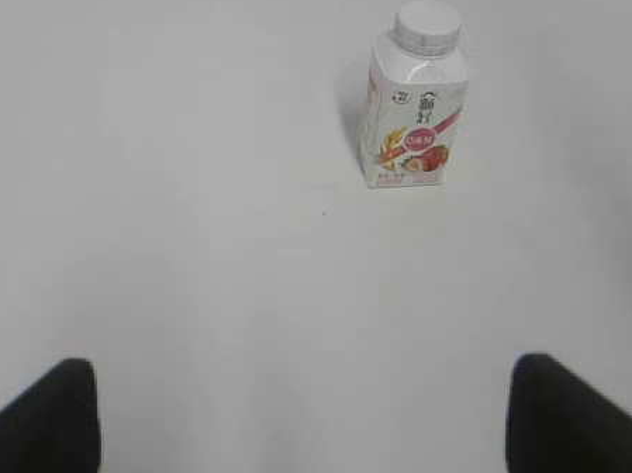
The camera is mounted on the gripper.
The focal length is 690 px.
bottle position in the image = <411, 114>
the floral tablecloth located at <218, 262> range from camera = not in this picture
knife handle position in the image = no knife handle in this image
